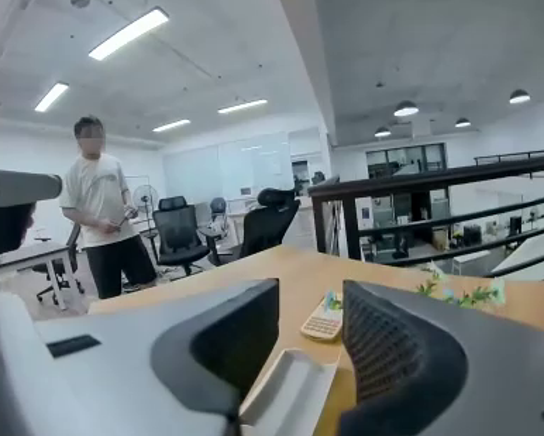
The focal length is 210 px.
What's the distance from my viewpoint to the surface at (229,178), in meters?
5.494 m
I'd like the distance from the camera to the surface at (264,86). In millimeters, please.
4629 mm
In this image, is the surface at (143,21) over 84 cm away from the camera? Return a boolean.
true
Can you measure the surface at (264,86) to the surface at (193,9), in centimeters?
277.6 cm
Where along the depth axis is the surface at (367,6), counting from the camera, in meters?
1.882 m
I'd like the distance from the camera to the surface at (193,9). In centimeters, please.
205.8 cm
